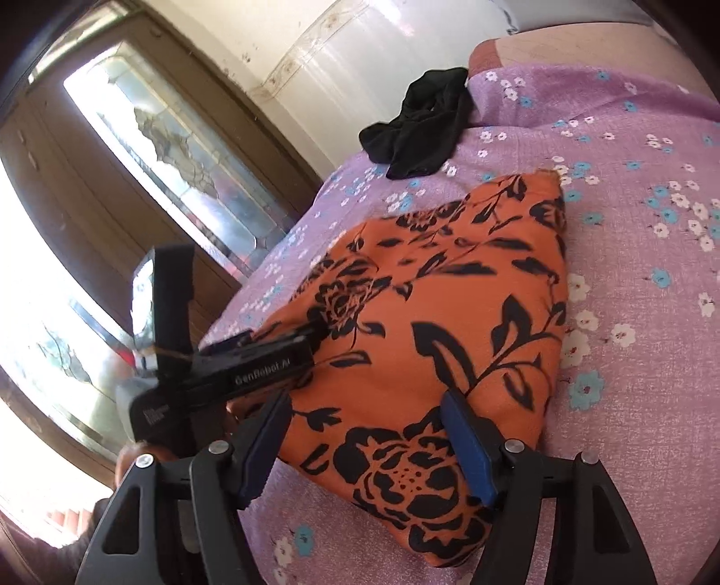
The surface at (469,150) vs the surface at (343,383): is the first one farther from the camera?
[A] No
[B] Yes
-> B
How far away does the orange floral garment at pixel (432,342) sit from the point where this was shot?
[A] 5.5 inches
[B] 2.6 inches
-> A
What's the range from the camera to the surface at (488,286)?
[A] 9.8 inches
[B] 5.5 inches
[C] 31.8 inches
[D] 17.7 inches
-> B
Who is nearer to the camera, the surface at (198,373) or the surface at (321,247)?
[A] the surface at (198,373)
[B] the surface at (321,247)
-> A
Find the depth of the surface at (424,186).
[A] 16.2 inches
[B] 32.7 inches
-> A
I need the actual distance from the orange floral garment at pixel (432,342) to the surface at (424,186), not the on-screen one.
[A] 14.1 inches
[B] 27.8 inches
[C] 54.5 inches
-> A
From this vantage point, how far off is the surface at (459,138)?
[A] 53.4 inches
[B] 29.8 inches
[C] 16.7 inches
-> C
